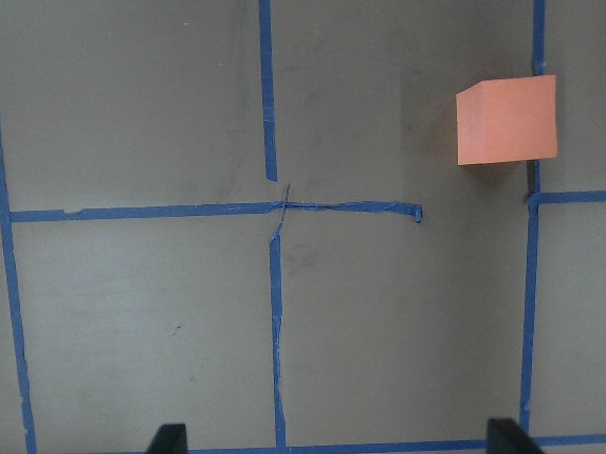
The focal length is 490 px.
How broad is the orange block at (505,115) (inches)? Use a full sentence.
The estimated width of the orange block at (505,115) is 3.0 inches.

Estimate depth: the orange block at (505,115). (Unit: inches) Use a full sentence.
Relative to the camera, the orange block at (505,115) sits at a depth of 14.8 inches.

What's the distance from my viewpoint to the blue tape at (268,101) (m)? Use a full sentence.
The camera sees the blue tape at (268,101) at a depth of 0.430 metres.

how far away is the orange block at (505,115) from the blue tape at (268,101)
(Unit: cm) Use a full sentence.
The vector from the blue tape at (268,101) to the orange block at (505,115) has a length of 19.5 centimetres.

